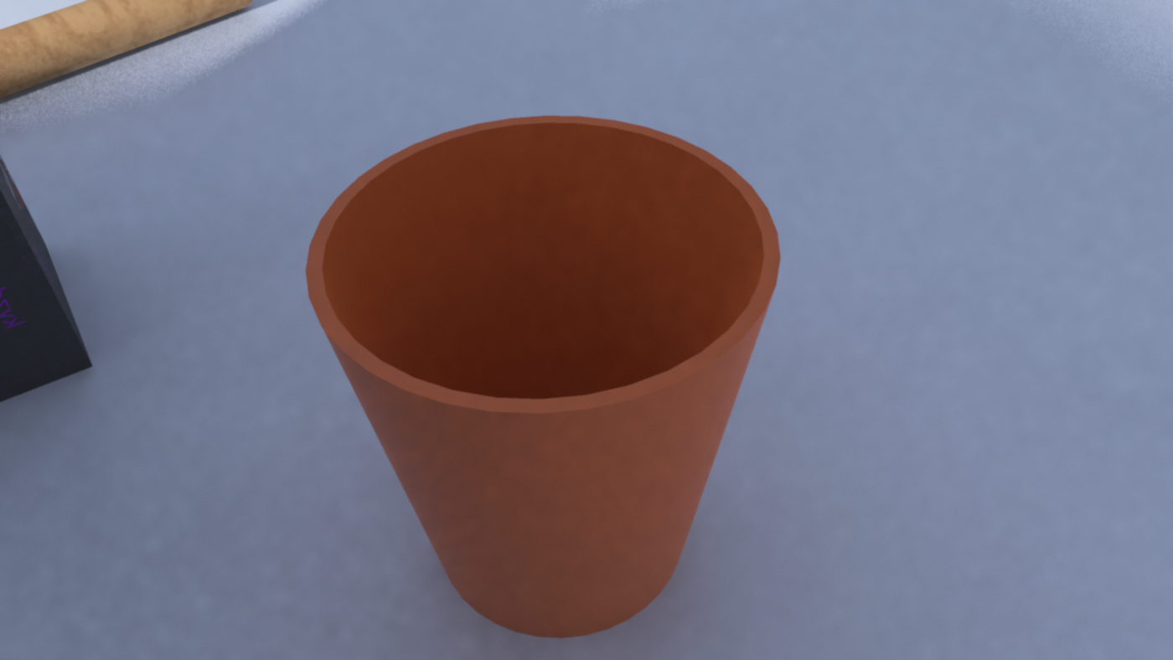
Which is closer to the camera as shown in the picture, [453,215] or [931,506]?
[453,215]

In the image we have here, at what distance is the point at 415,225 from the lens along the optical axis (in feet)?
0.698

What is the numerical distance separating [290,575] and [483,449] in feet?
0.336

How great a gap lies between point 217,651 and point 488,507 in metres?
0.091

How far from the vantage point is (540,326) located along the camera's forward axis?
24.4cm

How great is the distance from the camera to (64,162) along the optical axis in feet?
1.224

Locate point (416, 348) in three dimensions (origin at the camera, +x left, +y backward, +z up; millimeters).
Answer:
(39, -223, -4)

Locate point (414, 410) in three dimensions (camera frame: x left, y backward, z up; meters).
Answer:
(0.028, -0.160, -0.013)

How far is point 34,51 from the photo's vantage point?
0.401m

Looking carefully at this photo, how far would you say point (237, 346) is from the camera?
0.297 metres

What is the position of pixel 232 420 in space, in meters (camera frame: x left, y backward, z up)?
(0.100, -0.275, -0.025)

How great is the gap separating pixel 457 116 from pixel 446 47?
0.060 m

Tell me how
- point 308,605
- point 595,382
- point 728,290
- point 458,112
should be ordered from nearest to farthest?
point 728,290 → point 308,605 → point 595,382 → point 458,112

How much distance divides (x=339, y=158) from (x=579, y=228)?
0.176m

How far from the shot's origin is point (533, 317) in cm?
24.2

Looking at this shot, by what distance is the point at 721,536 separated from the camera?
24.4 centimetres

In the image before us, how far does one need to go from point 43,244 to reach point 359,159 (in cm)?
11.1

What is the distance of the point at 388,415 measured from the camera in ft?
0.551

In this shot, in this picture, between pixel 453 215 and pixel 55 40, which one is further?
pixel 55 40

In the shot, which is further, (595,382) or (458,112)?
(458,112)

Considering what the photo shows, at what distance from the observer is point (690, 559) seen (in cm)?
23.9

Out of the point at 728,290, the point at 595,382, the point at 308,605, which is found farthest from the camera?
the point at 595,382

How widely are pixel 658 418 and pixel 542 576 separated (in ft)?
0.182
